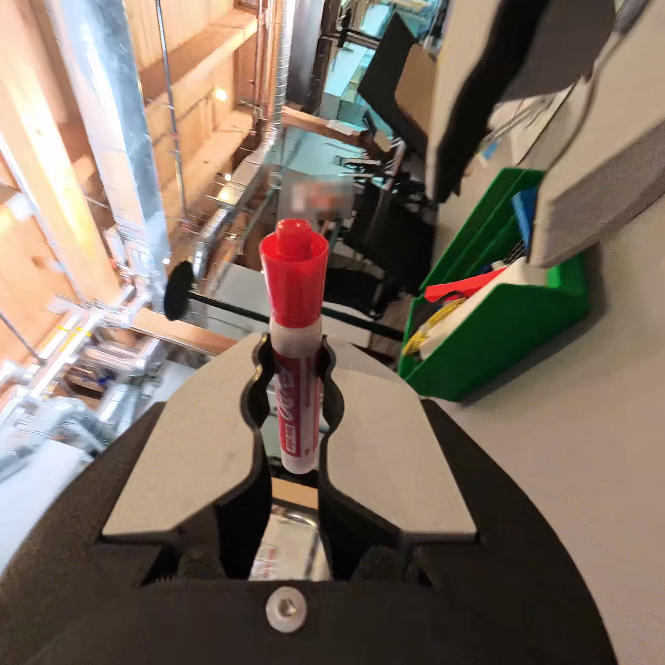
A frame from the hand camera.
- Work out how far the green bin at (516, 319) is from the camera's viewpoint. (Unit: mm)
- about 413 mm
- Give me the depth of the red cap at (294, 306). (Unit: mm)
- about 100 mm
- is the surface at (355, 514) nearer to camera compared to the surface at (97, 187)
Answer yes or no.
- yes
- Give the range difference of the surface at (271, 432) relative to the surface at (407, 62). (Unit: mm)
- about 3882 mm
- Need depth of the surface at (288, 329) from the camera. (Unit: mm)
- about 107 mm
